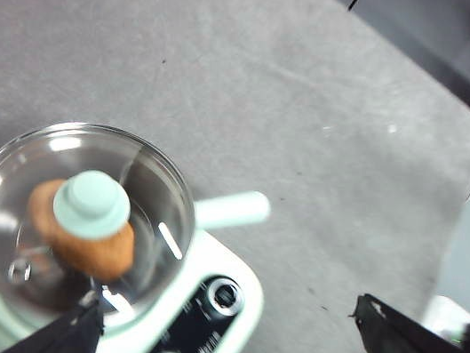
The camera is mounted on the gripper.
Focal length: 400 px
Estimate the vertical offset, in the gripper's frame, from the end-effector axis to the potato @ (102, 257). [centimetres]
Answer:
Down: 5.8 cm.
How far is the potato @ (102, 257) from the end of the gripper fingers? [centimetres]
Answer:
18.3 cm.
